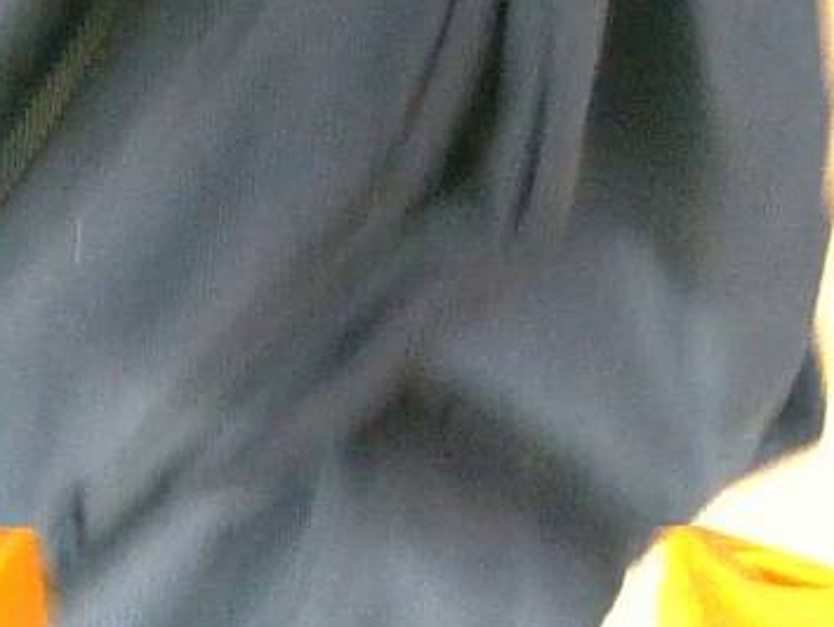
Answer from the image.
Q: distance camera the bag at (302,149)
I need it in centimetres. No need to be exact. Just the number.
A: 13
